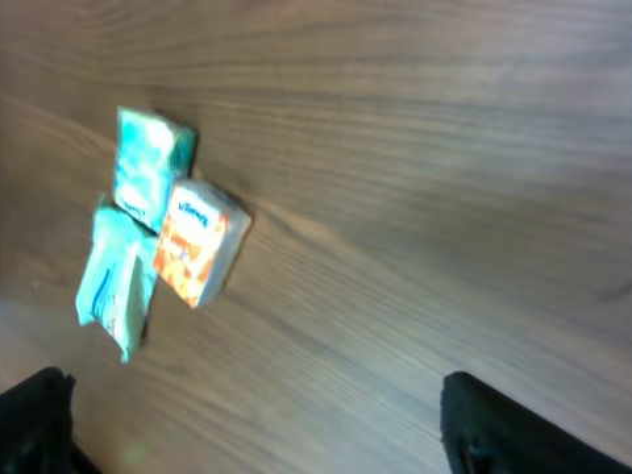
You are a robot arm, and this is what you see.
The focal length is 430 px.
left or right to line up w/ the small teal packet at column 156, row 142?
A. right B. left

B. left

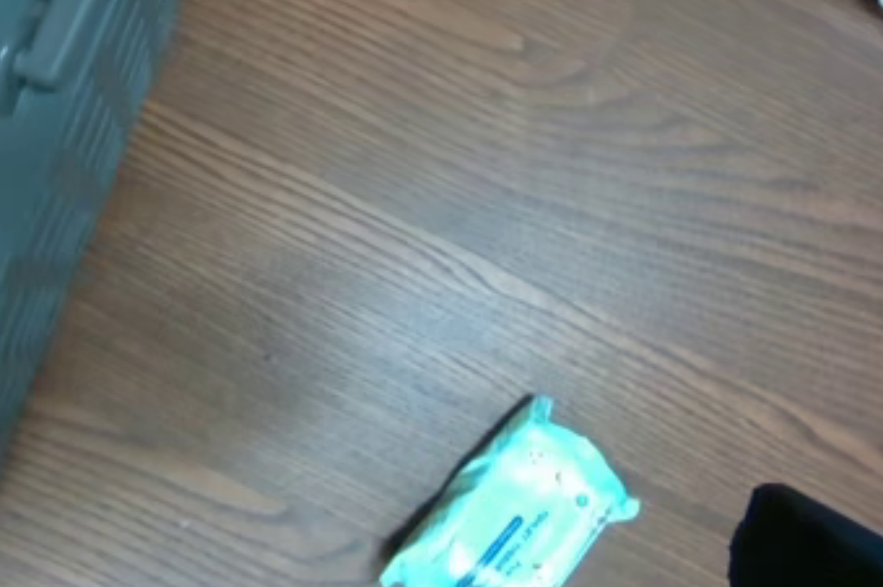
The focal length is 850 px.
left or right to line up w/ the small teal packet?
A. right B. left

A. right

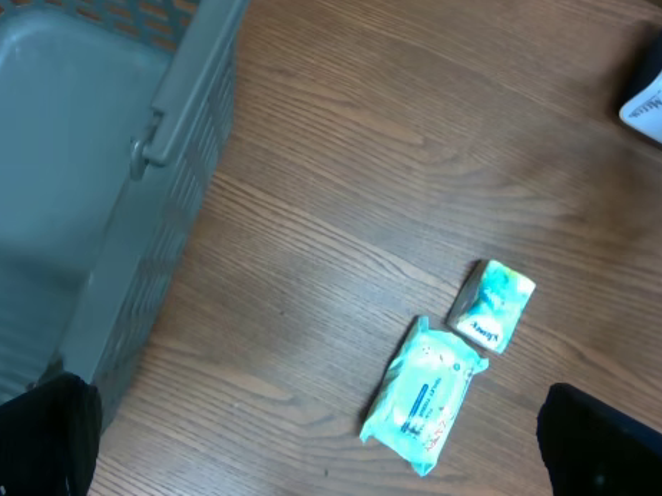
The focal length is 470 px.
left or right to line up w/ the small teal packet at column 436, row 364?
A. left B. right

B. right

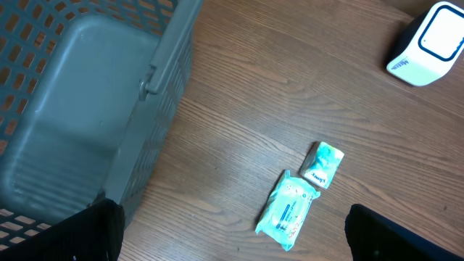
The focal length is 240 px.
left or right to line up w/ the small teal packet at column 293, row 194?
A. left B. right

B. right

